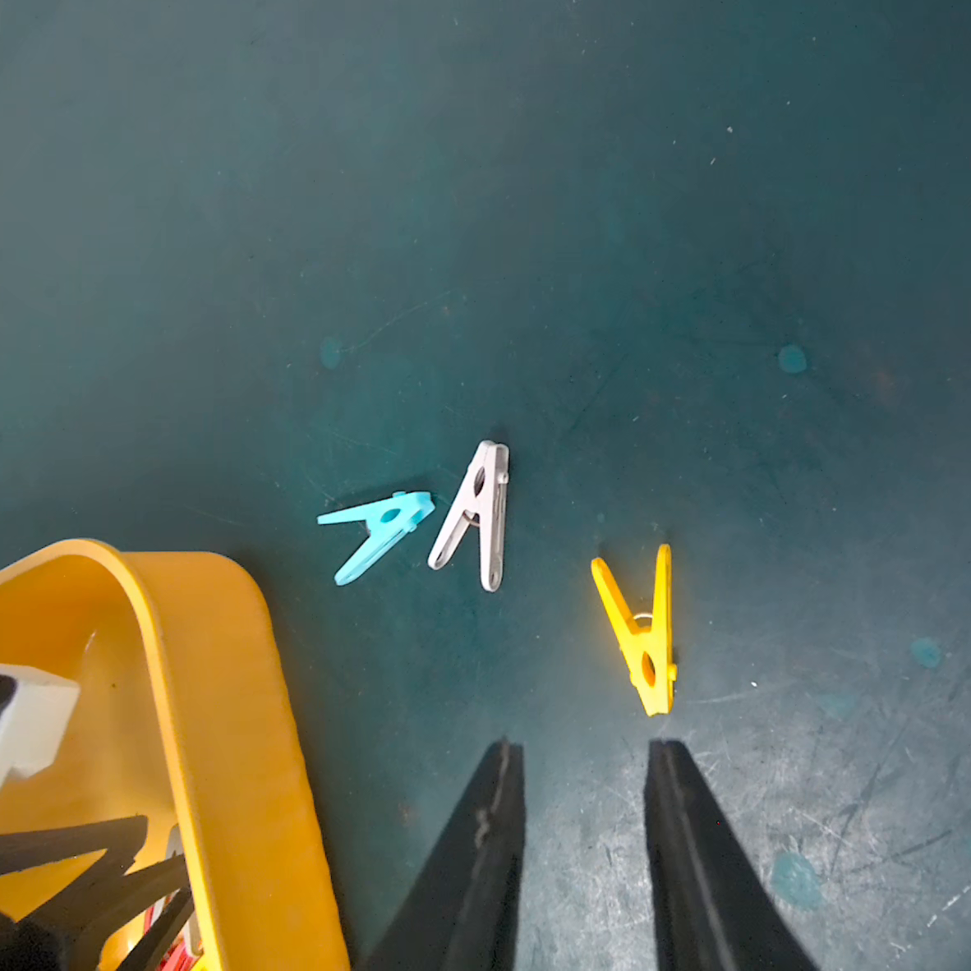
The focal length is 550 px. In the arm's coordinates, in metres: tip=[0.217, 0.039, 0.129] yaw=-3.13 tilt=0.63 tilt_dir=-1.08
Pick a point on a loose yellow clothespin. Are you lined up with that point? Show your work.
Loose yellow clothespin: at (642, 639)
Going straight down, the gripper lands at: (674, 647)
Gap right in the image ≈ -0.011 m
Gap up in the image ≈ 0.002 m
Image right, in the arm's axes = (cos(yaw), sin(yaw)) = (cos(-3.13), sin(-3.13)) = (-1.000, -0.012)
Image up, in the arm's axes = (-sin(yaw), cos(yaw)) = (0.012, -1.000)
Move = gap right * image right + gap up * image up = -0.011 * (-1.000, -0.012) + 0.002 * (0.012, -1.000) = (0.011, -0.002) m
Target = tip + move = (0.217, 0.039) + (0.011, -0.002) = (0.228, 0.037) m
Length of the move = sqrt(0.011^2 + (-0.002)^2) = 0.011 m
Lined up (within 0.02 m)? 0.011 < 0.02, so yes
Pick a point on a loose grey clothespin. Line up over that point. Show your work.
Loose grey clothespin: at (476, 517)
Going straight down, the gripper lands at: (674, 647)
Gap right in the image ≈ -0.083 m
Gap up in the image ≈ 0.045 m
Image right, in the arm's axes = (cos(yaw), sin(yaw)) = (cos(-3.13), sin(-3.13)) = (-1.000, -0.012)
Image up, in the arm's axes = (-sin(yaw), cos(yaw)) = (0.012, -1.000)
Move = gap right * image right + gap up * image up = -0.083 * (-1.000, -0.012) + 0.045 * (0.012, -1.000) = (0.084, -0.044) m
Target = tip + move = (0.217, 0.039) + (0.084, -0.044) = (0.301, -0.005) m
Length of the move = sqrt(0.084^2 + (-0.044)^2) = 0.095 m
Lined up already (within 0.02 m)? 0.095 >= 0.02, so no
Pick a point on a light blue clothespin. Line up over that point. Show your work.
Light blue clothespin: at (377, 532)
Going straight down, the gripper lands at: (674, 647)
Gap right in the image ≈ -0.133 m
Gap up in the image ≈ 0.039 m
Image right, in the arm's axes = (cos(yaw), sin(yaw)) = (cos(-3.13), sin(-3.13)) = (-1.000, -0.012)
Image up, in the arm's axes = (-sin(yaw), cos(yaw)) = (0.012, -1.000)
Move = gap right * image right + gap up * image up = -0.133 * (-1.000, -0.012) + 0.039 * (0.012, -1.000) = (0.133, -0.037) m
Target = tip + move = (0.217, 0.039) + (0.133, -0.037) = (0.350, 0.002) m
Length of the move = sqrt(0.133^2 + (-0.037)^2) = 0.138 m
Lined up already (within 0.02 m)? 0.138 >= 0.02, so no
